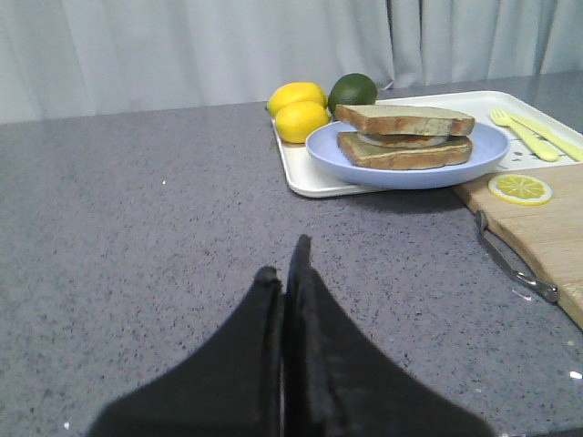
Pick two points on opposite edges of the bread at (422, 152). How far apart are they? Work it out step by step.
Physical size: about 14.3 cm
Opposite edges: (341, 149), (469, 155)
Apparent size = sqrt((469 - 341)^2 + (155 - 149)^2) = 128 px
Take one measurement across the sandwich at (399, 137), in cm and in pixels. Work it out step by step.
Physical size: about 15.1 cm
Opposite edges: (338, 137), (467, 137)
Apparent size = 467 - 338 = 129 px
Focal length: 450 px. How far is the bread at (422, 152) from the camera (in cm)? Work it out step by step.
Distance from the camera = focal length * physical size / apparent size = 450 * 14.3 / 128 = 50.3 cm
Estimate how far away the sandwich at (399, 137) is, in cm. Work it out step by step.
Distance from the camera = focal length * physical size / apparent size = 450 * 15.1 / 129 = 52.7 cm
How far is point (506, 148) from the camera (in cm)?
45.9
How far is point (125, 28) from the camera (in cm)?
70.0
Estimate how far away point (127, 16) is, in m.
0.692
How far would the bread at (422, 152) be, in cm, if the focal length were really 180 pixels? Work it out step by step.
Distance from the camera = focal length * physical size / apparent size = 180 * 14.3 / 128 = 20.1 cm
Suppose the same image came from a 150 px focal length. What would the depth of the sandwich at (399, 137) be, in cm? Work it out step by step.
Distance from the camera = focal length * physical size / apparent size = 150 * 15.1 / 129 = 17.6 cm
